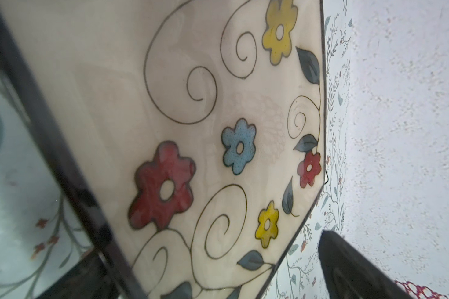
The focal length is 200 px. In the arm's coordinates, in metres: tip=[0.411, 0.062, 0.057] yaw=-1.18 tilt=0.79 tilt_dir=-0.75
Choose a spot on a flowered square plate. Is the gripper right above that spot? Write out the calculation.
Flowered square plate: at (159, 59)
Where the gripper would land: (189, 218)
Offset right in the picture ~ -0.015 m
Offset up in the picture ~ 0.077 m
Picture right, in the arm's axes = (cos(yaw), sin(yaw)) = (cos(-1.18), sin(-1.18)) = (0.381, -0.925)
Picture up, in the arm's axes = (-sin(yaw), cos(yaw)) = (0.925, 0.381)
Move = offset right * picture right + offset up * picture up = -0.015 * (0.381, -0.925) + 0.077 * (0.925, 0.381) = (0.066, 0.043) m
New position = tip + move = (0.411, 0.062) + (0.066, 0.043) = (0.477, 0.105) m
Distance to move = sqrt(0.066**2 + 0.043**2) = 0.079 m
Lined up (within 0.02 m)? 0.079 >= 0.02, so no
